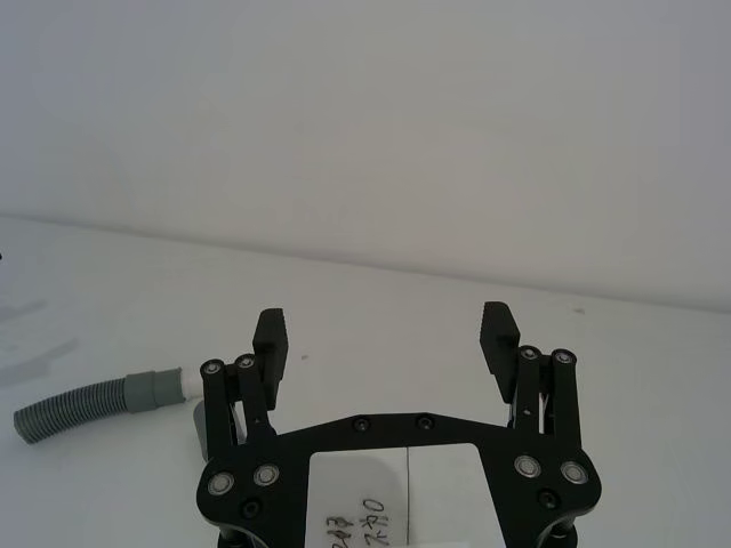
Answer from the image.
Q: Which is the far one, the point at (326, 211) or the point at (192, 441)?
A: point at (326, 211)
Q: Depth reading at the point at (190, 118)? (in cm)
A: 43.0
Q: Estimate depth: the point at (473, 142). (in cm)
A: 37.9
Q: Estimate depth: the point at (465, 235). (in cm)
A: 42.7
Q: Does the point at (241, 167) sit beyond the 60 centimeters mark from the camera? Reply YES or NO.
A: NO.
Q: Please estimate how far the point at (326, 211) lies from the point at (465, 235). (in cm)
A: 13.9
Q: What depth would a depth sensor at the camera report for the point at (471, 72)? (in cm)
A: 35.1
